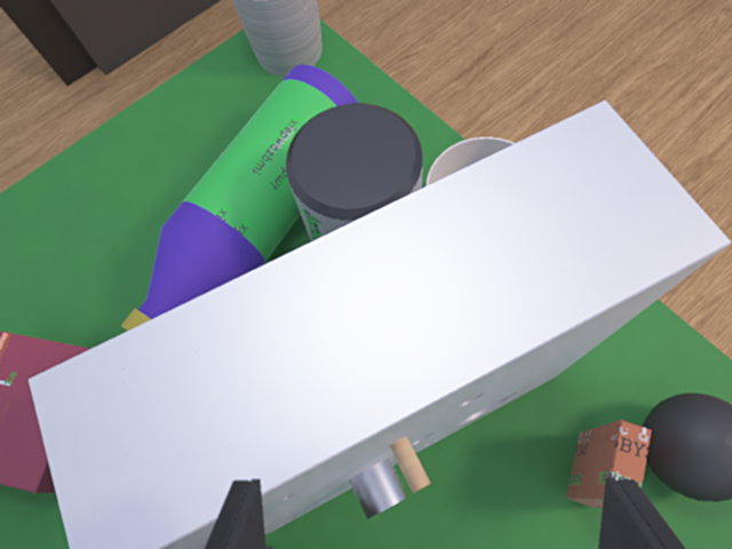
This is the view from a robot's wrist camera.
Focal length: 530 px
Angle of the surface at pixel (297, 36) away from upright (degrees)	2
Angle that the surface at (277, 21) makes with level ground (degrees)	89
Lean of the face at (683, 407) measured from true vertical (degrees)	38
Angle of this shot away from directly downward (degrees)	22
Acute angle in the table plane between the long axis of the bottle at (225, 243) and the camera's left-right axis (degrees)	58
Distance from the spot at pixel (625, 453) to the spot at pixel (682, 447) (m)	0.04
